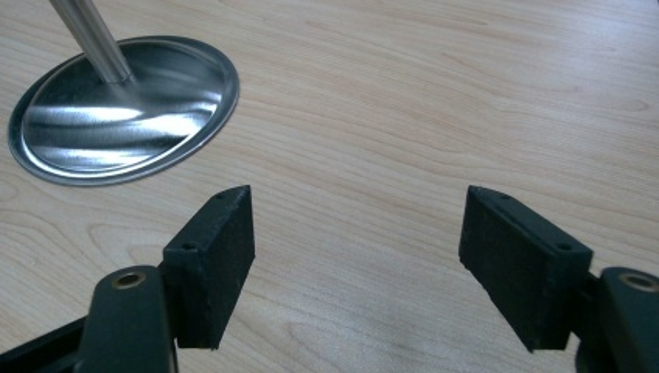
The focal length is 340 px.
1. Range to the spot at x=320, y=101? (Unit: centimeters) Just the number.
22.8
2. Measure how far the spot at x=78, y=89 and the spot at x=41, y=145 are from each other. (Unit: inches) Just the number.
1.7
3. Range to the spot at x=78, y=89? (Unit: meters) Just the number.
0.218
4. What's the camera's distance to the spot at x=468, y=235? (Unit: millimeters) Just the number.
98
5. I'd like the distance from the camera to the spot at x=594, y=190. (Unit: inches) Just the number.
7.3
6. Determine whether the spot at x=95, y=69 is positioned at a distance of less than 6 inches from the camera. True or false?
False.
